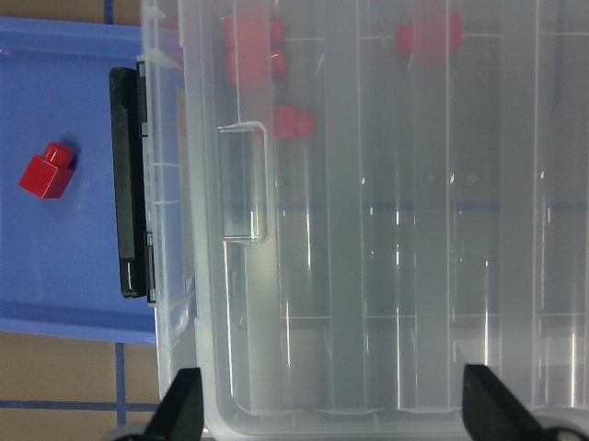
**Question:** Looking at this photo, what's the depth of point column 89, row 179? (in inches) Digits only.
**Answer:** 19

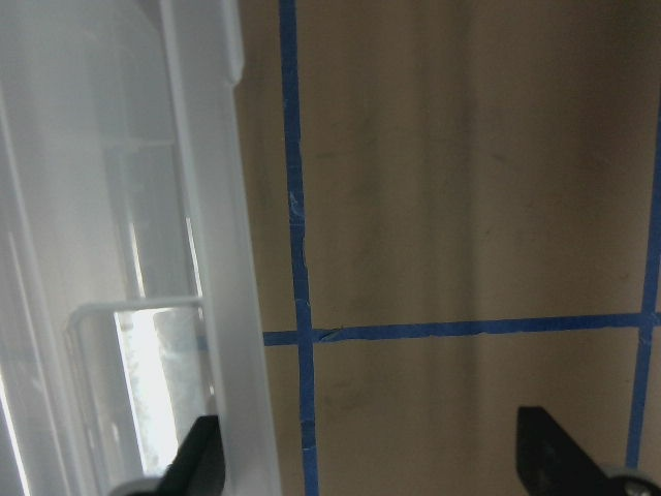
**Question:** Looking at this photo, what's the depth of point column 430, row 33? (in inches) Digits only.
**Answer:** 11

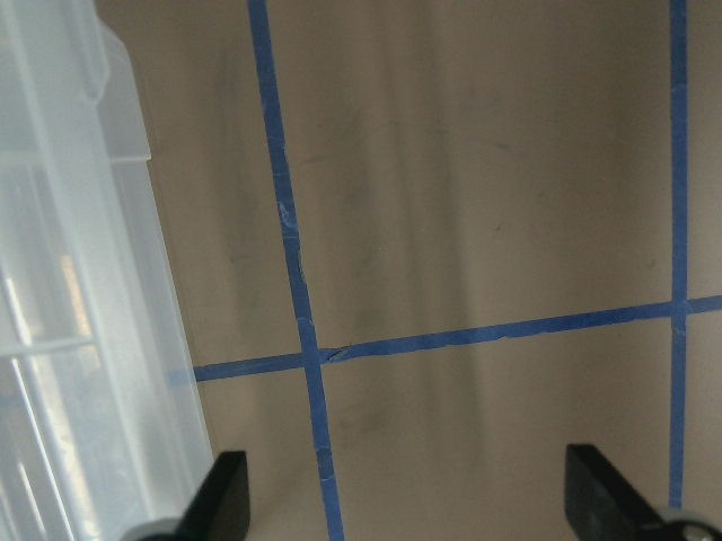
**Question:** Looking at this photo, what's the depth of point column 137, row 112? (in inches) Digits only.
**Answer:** 11

